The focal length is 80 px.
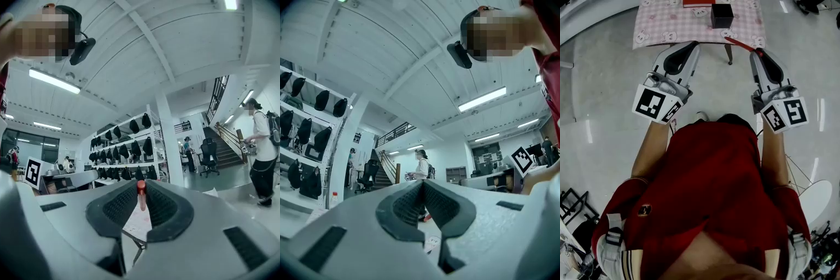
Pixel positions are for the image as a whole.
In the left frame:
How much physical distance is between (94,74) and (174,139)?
7.513 ft

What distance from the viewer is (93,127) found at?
3.839 m

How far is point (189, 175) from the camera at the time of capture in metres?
2.618

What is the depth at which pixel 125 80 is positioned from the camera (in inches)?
68.61

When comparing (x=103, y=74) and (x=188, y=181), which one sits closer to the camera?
(x=103, y=74)

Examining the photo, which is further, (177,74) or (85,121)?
(85,121)

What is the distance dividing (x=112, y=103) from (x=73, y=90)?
51.55 inches

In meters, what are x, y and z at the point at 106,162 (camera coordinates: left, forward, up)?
(0.802, 1.892, -0.537)

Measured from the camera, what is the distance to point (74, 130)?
3.956 metres

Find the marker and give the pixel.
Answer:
[141,198]

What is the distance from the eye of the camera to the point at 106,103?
2425 millimetres

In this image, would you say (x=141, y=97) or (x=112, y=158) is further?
(x=141, y=97)

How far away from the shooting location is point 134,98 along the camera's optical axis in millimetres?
2385

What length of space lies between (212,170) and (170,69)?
309.1 centimetres

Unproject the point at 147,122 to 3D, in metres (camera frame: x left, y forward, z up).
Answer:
(-0.117, 1.284, 0.273)

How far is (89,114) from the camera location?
2.942 m

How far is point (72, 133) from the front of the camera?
4167mm

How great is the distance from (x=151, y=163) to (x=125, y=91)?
202.6 cm
